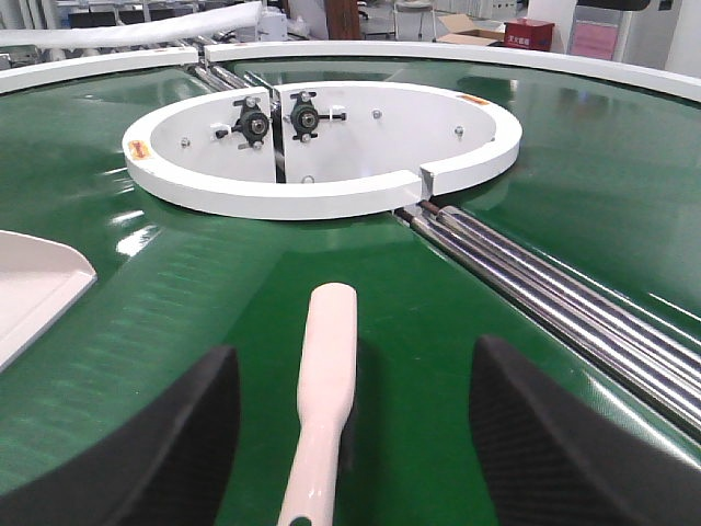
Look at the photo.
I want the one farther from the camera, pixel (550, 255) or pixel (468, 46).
Pixel (468, 46)
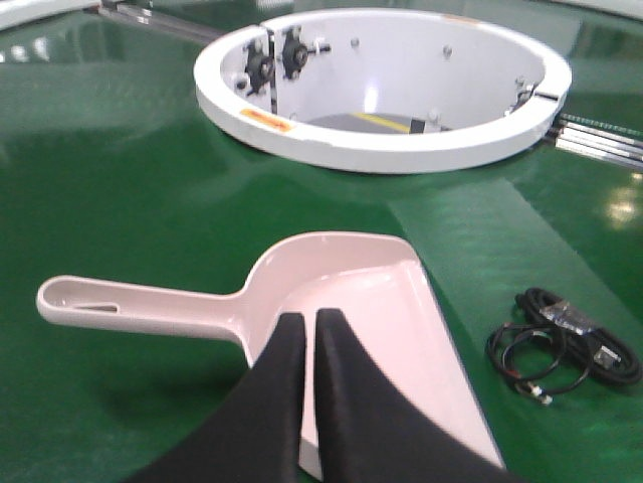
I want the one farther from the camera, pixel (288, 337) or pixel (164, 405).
Pixel (164, 405)
